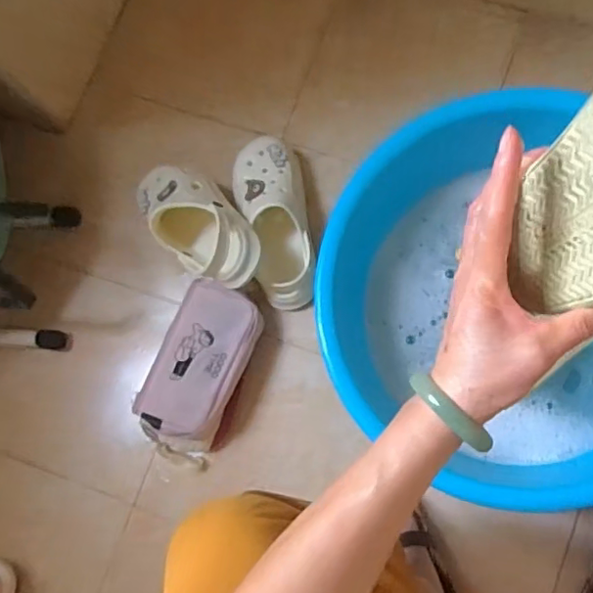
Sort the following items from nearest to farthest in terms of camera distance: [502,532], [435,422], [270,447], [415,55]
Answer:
[435,422], [502,532], [270,447], [415,55]

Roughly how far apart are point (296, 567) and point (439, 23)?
89.9cm

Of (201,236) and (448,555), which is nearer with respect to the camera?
(448,555)

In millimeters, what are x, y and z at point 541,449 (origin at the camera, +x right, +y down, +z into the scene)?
(319, 199, 690)

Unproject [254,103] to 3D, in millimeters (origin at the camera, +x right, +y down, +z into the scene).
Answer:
(-57, -299, 954)

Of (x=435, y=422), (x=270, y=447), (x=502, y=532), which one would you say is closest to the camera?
(x=435, y=422)

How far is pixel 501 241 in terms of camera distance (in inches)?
11.92

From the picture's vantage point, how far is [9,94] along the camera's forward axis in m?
0.945

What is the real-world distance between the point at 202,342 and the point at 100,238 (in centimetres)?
29.4

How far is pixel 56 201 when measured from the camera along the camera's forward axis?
1.018 metres

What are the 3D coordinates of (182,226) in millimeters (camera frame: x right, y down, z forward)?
(-155, -96, 867)

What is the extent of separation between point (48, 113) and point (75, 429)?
49.6cm

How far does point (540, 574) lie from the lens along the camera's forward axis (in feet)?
2.326

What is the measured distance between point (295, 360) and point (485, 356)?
0.554 m

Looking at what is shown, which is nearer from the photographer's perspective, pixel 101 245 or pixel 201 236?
pixel 201 236

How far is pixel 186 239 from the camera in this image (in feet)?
2.866

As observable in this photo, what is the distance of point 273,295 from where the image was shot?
0.858 metres

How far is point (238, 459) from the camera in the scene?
85.0cm

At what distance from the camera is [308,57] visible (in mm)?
934

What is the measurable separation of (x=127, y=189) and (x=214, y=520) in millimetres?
693

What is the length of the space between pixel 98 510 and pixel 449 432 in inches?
28.53

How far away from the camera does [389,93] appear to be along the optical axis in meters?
0.937

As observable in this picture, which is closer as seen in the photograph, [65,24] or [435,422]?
[435,422]
